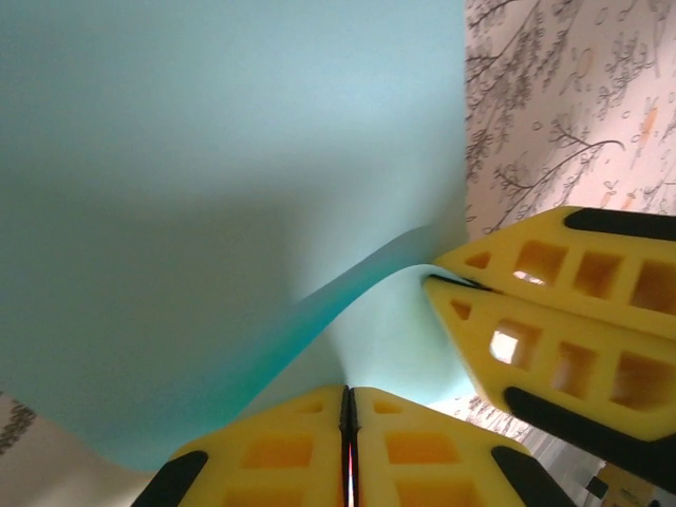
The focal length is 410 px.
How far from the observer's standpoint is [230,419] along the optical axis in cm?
8.8

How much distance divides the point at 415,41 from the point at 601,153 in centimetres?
13.1

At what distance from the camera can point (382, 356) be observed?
0.370ft

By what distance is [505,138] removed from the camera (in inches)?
4.65

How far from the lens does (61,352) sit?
0.200ft

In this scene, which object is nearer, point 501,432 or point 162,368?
point 162,368

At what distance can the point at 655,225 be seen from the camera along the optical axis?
0.085 metres

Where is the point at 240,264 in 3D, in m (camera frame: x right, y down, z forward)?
(-0.019, 0.002, 0.076)

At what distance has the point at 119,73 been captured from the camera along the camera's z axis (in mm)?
53

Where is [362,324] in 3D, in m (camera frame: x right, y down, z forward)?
(0.005, 0.018, 0.103)

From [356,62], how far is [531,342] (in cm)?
7.0

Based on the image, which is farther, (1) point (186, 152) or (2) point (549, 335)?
(2) point (549, 335)

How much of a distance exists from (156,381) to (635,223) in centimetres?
10.2

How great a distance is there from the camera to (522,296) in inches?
3.70

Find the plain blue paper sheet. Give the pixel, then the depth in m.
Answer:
(210, 158), 0.065 m

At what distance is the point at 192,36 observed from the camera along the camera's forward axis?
0.056 m

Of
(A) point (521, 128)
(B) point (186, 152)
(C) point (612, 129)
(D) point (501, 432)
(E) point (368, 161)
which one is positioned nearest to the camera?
(B) point (186, 152)

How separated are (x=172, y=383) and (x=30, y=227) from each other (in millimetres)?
37
